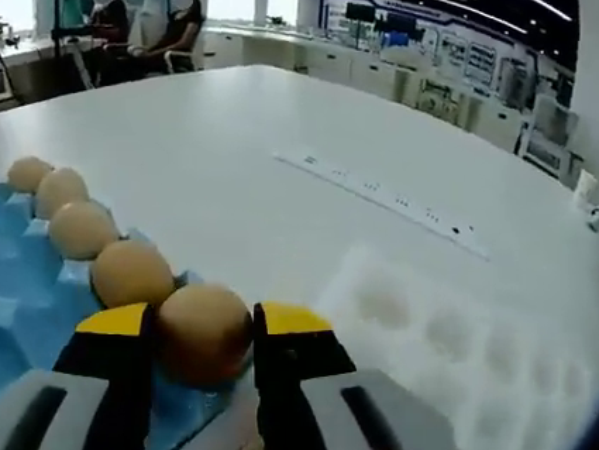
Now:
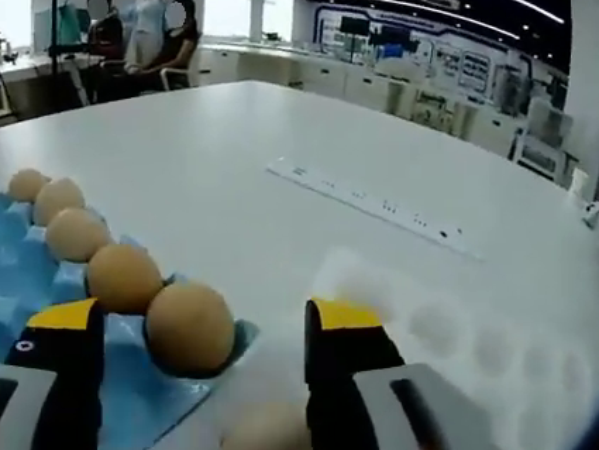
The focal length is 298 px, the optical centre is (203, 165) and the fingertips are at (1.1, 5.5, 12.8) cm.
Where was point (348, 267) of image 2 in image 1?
[364, 266]
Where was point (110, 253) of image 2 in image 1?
[118, 249]
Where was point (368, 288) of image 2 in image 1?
[384, 289]
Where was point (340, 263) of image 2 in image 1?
[355, 261]
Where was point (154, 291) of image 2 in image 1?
[165, 291]
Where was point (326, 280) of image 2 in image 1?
[343, 280]
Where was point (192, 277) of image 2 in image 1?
[207, 276]
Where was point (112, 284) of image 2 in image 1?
[120, 283]
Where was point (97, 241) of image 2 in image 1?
[103, 237]
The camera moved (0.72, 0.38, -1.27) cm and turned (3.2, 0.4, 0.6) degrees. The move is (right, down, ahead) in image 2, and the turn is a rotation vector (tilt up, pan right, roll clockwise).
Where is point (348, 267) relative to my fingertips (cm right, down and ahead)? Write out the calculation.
Match in image 1: (364, 266)
Lens distortion: too large to triangulate
Estimated depth ≈ 17.6 cm
Right of the camera ≈ 9.8 cm
Down from the camera ≈ 6.9 cm
Offset = (right, down, depth) − fingertips = (9.8, 6.9, 17.6) − (1.1, 5.5, 12.8) = (8.7, 1.4, 4.8) cm
If I closed now, would that point be between the fingertips? no
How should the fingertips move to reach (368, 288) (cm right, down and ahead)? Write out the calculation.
Match in image 1: (384, 289)
Lens distortion: too large to triangulate
Estimated depth ≈ 15.6 cm
Right of the camera ≈ 10.4 cm
Down from the camera ≈ 7.8 cm
Offset = (right, down, depth) − fingertips = (10.4, 7.8, 15.6) − (1.1, 5.5, 12.8) = (9.3, 2.3, 2.8) cm
If I closed now, would that point be between the fingertips? no
